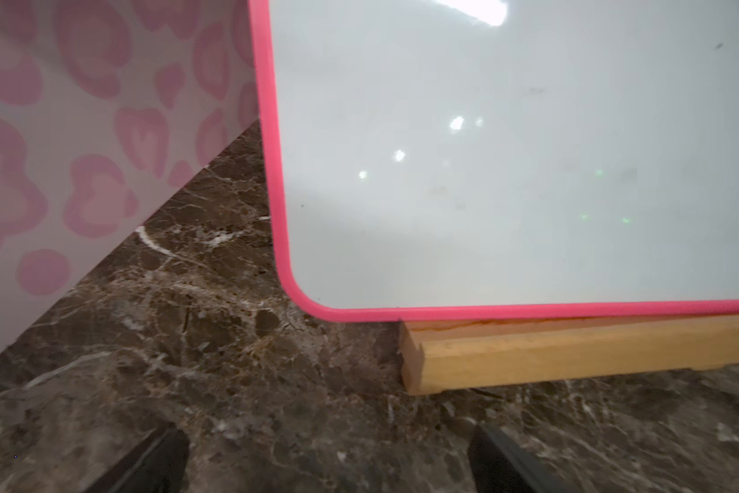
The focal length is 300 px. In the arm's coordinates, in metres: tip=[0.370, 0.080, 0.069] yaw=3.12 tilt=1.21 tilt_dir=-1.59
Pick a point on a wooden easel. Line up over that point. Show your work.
Wooden easel: pixel (581, 353)
Where the gripper would land: (327, 474)
Error right in the image ≈ 0.093 m
Error up in the image ≈ 0.026 m
Image right, in the arm's axes = (cos(yaw), sin(yaw)) = (cos(3.12), sin(3.12)) = (-1.000, 0.022)
Image up, in the arm's axes = (-sin(yaw), cos(yaw)) = (-0.022, -1.000)
Move = error right × image right + error up × image up = 0.093 × (-1.000, 0.022) + 0.026 × (-0.022, -1.000) = (-0.094, -0.024) m
Target = tip + move = (0.370, 0.080) + (-0.094, -0.024) = (0.276, 0.056) m
Length of the move = √((-0.094)² + (-0.024)²) = 0.097 m
Lined up already (within 0.02 m)? 0.097 ≥ 0.02, so no
